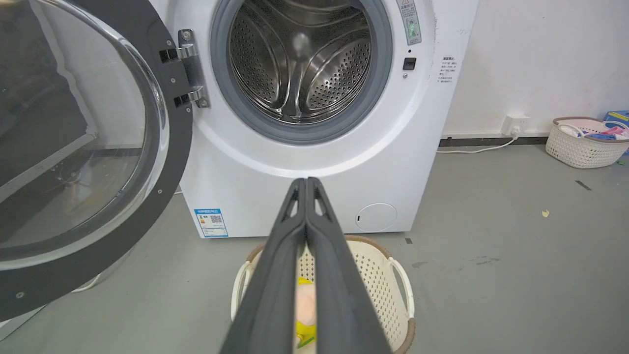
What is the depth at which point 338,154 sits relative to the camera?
554mm

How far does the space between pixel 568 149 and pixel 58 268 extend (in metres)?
1.611

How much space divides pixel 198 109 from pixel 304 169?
0.262m

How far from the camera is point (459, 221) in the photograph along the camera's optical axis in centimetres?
75.1

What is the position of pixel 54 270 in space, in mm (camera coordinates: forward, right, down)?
(294, -332, 128)

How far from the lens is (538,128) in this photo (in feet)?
3.580

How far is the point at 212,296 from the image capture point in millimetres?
575

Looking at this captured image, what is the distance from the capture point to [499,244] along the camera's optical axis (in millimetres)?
672

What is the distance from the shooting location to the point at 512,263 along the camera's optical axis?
61.9 centimetres

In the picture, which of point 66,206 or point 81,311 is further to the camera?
point 81,311

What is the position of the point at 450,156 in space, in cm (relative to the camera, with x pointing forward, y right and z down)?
(107.8, 64.4, -7.0)

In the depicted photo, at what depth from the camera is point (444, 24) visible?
0.397 meters

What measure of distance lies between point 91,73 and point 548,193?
130.5 cm

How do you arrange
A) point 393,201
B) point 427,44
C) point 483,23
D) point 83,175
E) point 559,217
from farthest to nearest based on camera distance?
point 483,23 → point 559,217 → point 393,201 → point 427,44 → point 83,175

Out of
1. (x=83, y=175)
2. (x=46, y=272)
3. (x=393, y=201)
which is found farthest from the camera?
(x=393, y=201)

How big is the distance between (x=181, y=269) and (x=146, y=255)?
0.133 meters

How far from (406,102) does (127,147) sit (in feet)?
1.662

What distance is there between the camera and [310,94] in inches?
33.00

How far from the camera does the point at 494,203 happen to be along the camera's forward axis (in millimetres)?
813

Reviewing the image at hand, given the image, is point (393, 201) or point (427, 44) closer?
point (427, 44)

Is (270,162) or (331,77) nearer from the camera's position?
(270,162)

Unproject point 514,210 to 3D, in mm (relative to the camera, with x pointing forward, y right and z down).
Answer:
(782, 694, 131)

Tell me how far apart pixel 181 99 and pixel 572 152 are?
1455mm
